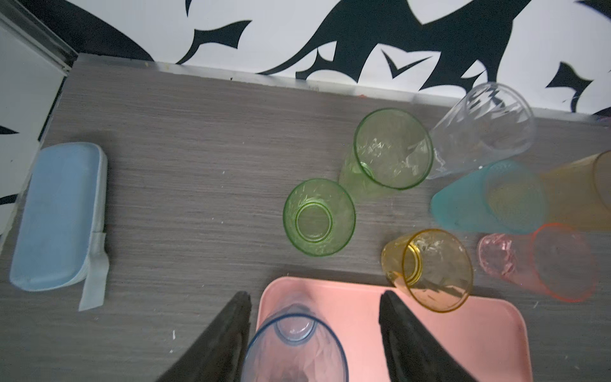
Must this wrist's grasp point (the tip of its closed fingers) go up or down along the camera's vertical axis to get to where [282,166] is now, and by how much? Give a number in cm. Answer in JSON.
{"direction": "up", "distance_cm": 7.5}

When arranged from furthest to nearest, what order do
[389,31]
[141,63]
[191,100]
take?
[141,63] → [191,100] → [389,31]

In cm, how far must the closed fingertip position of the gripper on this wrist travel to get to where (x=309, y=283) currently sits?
22.8

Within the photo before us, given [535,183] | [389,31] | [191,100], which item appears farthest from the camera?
[191,100]

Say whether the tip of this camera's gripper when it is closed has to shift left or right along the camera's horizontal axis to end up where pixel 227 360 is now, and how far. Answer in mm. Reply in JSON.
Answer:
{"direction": "left", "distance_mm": 30}

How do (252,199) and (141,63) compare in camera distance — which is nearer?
(252,199)

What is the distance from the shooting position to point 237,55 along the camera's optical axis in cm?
37.4

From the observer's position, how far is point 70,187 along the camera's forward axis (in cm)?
27.5

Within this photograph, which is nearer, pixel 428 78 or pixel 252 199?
pixel 252 199

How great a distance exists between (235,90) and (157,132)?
14.0 centimetres

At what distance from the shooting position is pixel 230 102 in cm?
36.7

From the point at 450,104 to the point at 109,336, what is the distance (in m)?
0.645

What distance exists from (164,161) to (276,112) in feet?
0.632

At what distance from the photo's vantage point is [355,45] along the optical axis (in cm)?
34.4

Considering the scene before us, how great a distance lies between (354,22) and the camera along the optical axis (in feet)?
1.020

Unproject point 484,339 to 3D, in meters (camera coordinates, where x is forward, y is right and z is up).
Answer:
(0.309, 0.247, -0.213)

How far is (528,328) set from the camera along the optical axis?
0.321 meters

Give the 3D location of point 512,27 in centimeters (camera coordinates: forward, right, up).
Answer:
(30.3, 28.3, 20.6)

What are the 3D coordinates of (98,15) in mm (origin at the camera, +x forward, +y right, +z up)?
(325, -330, 238)

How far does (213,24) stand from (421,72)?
13.99 inches

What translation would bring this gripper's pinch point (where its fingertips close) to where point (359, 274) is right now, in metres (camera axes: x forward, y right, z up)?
(0.224, 0.069, -0.077)

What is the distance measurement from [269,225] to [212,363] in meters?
0.265

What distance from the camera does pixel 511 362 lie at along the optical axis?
305 millimetres

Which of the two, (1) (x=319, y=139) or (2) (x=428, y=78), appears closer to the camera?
(1) (x=319, y=139)

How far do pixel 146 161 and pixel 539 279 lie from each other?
1.786 feet

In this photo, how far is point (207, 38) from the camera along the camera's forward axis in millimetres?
348

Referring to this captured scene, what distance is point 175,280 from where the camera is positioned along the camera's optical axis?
11.66 inches
